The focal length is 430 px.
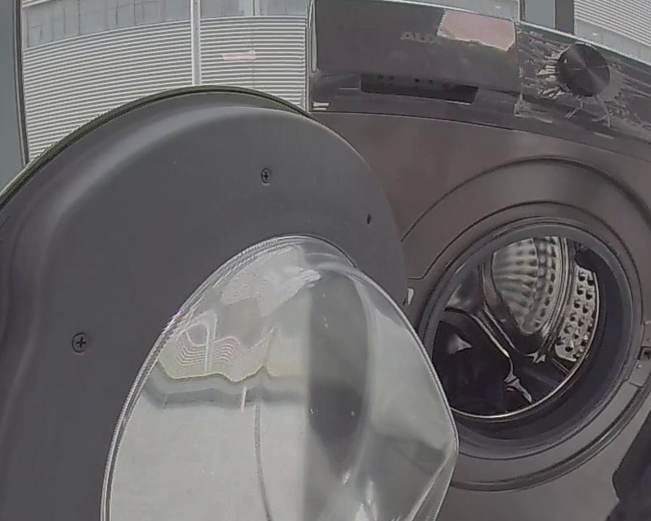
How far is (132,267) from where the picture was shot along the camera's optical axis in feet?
0.53

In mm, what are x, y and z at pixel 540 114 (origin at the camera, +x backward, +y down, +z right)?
(-454, -168, 230)

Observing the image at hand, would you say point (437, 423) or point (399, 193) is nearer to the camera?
point (437, 423)

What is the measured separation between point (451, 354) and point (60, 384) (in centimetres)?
69.3

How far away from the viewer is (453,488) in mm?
542

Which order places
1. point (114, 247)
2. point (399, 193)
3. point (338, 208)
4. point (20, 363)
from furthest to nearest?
point (399, 193) → point (338, 208) → point (114, 247) → point (20, 363)

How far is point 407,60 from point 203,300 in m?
0.35

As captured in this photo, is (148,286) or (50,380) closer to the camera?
(50,380)

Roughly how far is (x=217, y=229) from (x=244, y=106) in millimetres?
70

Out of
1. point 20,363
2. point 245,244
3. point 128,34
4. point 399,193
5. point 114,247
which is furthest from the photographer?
point 128,34

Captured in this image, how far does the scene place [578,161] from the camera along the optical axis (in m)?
0.47

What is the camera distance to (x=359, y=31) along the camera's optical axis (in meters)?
0.43

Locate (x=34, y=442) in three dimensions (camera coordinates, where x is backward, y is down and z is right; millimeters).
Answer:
(-124, 61, -107)

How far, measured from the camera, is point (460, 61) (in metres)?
0.44

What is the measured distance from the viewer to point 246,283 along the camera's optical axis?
0.22 meters

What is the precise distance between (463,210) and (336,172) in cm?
24.1

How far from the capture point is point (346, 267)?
1.009 ft

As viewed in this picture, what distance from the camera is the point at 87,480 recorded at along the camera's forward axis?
0.14 m

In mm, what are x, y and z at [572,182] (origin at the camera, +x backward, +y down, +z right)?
(-484, -104, 286)

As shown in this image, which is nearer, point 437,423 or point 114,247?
point 114,247

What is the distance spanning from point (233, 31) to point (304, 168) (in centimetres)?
108.2

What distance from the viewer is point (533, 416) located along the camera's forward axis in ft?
1.96

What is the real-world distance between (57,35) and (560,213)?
4.335 feet
